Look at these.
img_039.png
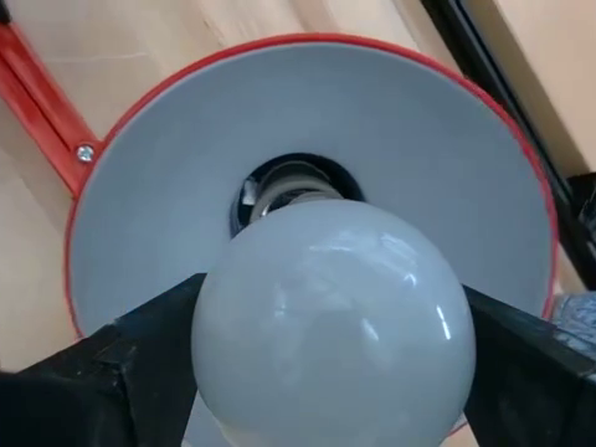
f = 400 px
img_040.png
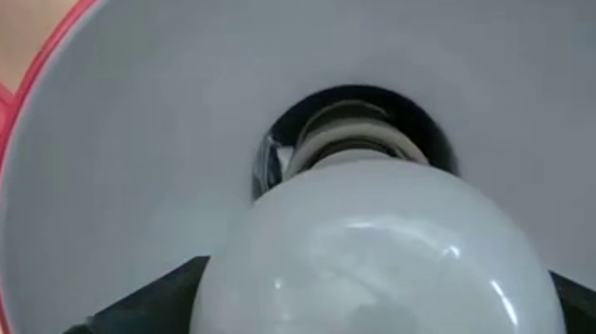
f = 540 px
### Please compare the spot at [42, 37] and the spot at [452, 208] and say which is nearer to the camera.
the spot at [452, 208]

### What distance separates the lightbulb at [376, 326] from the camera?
around 7.2cm

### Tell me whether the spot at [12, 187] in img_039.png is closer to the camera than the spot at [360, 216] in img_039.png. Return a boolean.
false

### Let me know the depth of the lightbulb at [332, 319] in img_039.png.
around 7.2cm

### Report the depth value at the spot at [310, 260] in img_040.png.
around 7.5cm

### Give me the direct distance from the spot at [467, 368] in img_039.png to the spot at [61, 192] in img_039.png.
around 18.2cm

